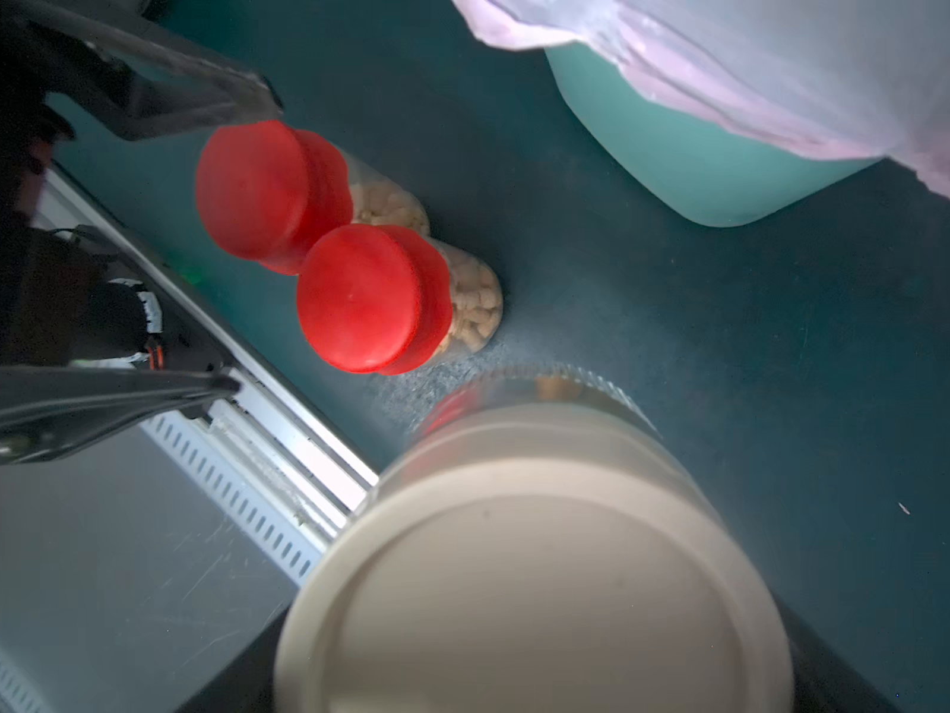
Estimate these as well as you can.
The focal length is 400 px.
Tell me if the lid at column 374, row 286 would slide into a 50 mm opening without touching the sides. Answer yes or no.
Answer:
No.
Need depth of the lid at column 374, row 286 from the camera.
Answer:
17.8 cm.
